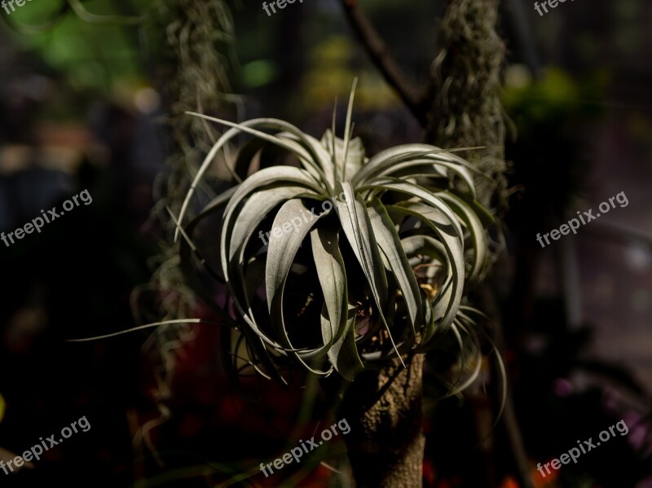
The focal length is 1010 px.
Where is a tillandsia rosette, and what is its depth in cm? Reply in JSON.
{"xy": [338, 248], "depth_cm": 73.7}
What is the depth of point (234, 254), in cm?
74.6
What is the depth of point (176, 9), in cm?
100.8
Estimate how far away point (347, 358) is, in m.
0.736
